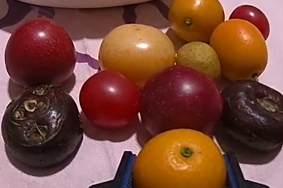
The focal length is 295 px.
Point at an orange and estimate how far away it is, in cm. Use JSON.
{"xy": [179, 172], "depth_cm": 9.3}
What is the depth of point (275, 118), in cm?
14.4
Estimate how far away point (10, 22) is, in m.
0.19
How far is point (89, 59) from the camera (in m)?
0.18
